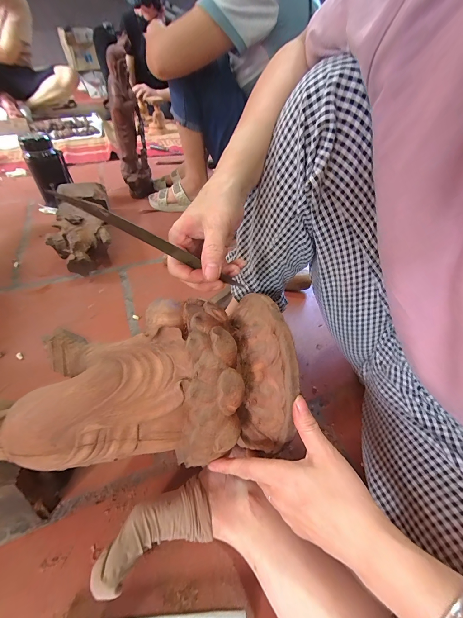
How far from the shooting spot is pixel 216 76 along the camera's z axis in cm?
66.6

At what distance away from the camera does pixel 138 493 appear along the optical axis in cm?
37.0

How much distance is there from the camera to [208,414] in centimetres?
25.4

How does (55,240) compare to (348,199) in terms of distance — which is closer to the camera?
(348,199)

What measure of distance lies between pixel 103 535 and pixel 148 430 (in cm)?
20.0

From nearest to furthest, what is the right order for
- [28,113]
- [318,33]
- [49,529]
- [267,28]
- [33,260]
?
[318,33] < [49,529] < [267,28] < [33,260] < [28,113]

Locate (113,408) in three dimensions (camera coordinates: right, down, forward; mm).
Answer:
(-112, 95, 251)

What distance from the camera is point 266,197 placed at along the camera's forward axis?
323 mm

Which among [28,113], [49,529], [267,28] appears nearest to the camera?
[49,529]

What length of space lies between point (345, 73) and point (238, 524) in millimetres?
464

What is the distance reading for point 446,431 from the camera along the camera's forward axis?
296 mm

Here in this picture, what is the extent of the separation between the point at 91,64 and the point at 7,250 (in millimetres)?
2093

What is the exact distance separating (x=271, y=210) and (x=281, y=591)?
400 mm

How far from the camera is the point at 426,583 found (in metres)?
0.172

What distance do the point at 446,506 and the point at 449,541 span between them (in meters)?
0.027

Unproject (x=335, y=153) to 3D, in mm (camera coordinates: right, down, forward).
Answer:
(102, -152, 258)

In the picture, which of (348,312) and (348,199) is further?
(348,312)

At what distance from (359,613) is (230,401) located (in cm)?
20.0

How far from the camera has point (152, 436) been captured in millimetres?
273

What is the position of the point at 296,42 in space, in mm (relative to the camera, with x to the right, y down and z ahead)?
(74, -300, 297)

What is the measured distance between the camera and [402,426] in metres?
0.333

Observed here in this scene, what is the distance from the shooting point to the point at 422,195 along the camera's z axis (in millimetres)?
197

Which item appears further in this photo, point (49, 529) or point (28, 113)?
point (28, 113)
